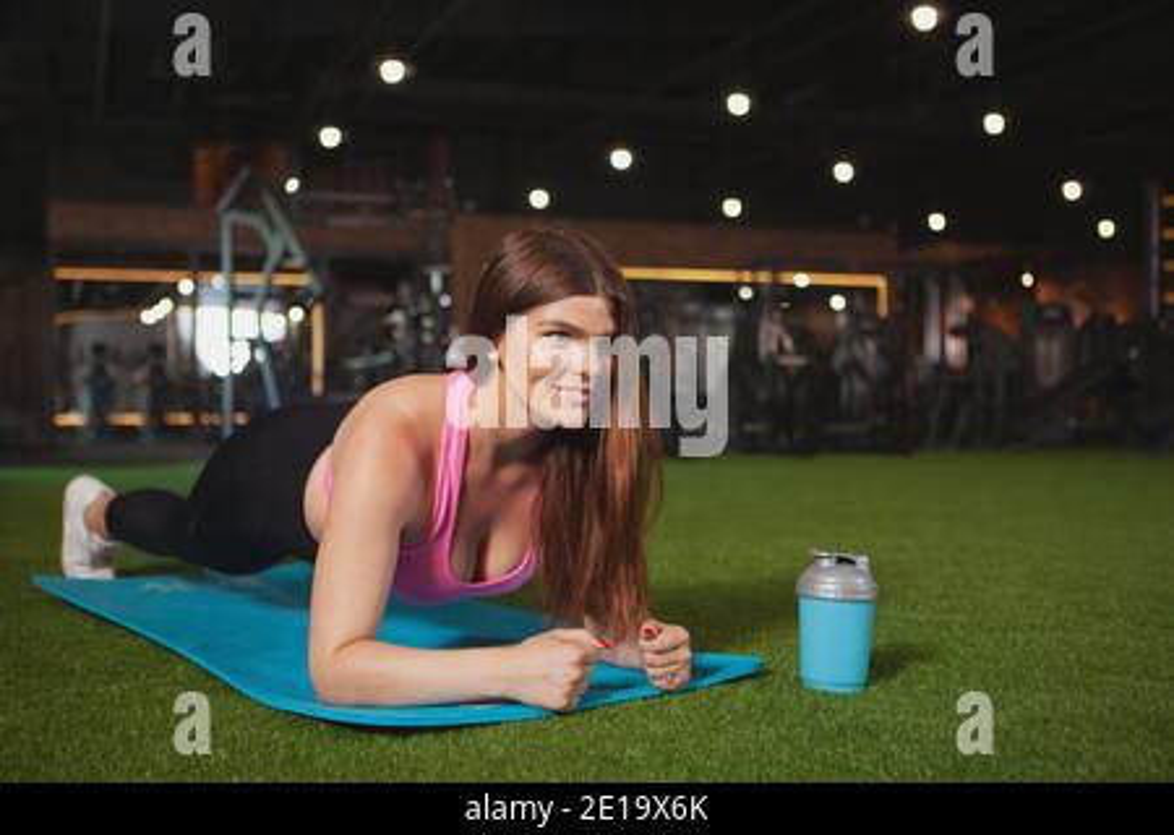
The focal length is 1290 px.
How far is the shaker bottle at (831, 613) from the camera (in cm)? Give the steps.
Opposite edges: (836, 552), (836, 693)
True size ≈ 19.6 cm
Size in the image = 693 - 552 = 141 px
Depth = focal length × true size / size in the image = 1290 × 19.6 / 141 = 179.3 cm
